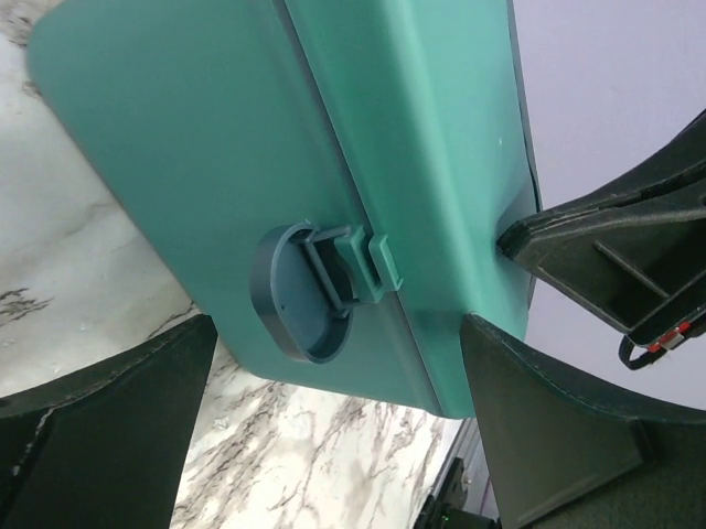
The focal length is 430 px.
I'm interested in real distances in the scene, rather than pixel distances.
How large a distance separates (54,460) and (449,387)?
14.8 cm

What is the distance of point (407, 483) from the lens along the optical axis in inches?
18.38

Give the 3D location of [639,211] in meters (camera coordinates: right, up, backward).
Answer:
(0.112, 0.023, -0.170)

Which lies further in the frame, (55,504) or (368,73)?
(368,73)

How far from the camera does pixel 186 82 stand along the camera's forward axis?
0.138 m

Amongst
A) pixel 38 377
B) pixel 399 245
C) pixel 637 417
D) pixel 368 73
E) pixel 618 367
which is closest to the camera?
pixel 637 417

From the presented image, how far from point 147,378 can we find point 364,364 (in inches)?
4.44

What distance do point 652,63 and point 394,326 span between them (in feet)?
1.807

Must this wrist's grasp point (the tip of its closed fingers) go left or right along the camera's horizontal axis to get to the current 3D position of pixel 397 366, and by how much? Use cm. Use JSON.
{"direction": "right", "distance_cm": 2.5}

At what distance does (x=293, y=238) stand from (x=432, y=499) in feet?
1.643

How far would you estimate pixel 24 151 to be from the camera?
0.166m

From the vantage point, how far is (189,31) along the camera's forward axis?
0.418 ft

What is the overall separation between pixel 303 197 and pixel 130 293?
11.0 centimetres

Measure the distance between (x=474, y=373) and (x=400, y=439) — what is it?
1.158 feet

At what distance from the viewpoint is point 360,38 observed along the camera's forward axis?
0.376 ft

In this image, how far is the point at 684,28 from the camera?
1.602 ft

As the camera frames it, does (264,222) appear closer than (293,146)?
No

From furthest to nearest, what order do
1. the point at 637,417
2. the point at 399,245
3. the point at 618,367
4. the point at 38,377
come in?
the point at 618,367 → the point at 38,377 → the point at 399,245 → the point at 637,417

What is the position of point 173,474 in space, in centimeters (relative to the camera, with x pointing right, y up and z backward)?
(-5.0, -5.6, -11.6)

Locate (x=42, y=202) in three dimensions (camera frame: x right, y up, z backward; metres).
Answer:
(-0.126, 0.027, -0.171)

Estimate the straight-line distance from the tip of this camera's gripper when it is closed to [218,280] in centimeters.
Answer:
7.8

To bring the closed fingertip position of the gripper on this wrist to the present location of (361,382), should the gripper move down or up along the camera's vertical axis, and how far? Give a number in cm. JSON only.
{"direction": "down", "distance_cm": 3.7}

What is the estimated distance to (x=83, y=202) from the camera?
0.604 feet

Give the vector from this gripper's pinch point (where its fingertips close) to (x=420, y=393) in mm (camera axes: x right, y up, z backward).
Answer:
(36, -38, -47)

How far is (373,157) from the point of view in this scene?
5.18 inches

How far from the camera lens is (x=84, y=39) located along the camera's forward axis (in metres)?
0.148

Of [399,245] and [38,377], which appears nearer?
[399,245]
